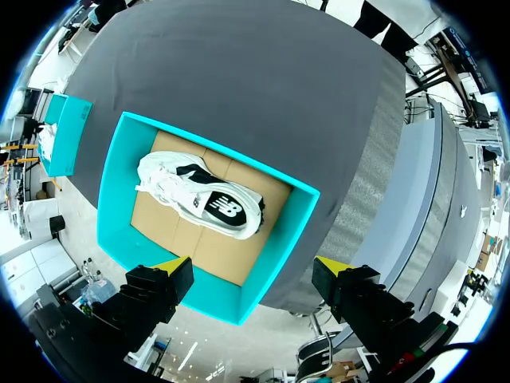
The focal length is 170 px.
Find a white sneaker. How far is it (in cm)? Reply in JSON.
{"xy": [178, 179], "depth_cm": 26.7}
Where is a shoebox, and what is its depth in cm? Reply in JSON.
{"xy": [140, 231], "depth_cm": 38.2}
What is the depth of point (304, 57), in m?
0.320
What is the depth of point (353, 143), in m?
0.348
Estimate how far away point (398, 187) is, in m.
0.365
